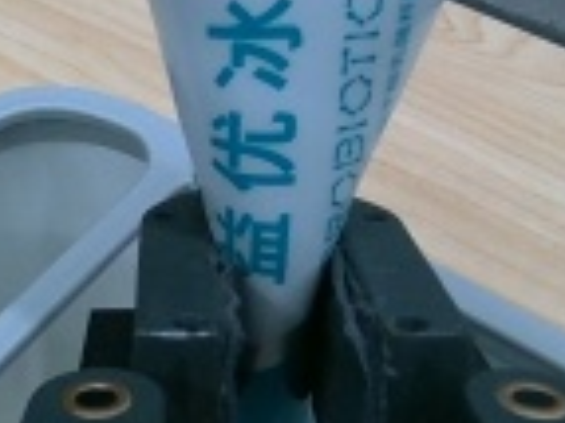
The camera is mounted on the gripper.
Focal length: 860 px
the surface at <420, 322> range from camera - 3.1 inches
farther from lens, the surface at <140, 179> or the surface at <432, 73> - the surface at <432, 73>
camera-to-surface at <65, 13> distance - 13.2 inches
d(the surface at <420, 322>, the surface at <65, 13>) - 11.4 inches
the surface at <495, 421> depth - 2.7 inches
the surface at <487, 65> depth (from camera) - 13.3 inches
